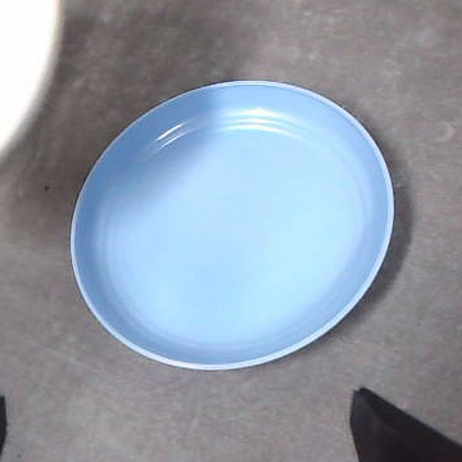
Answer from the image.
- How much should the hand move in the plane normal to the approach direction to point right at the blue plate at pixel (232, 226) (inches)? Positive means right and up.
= [1.4, -1.4]
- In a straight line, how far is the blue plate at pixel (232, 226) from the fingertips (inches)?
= 10.1
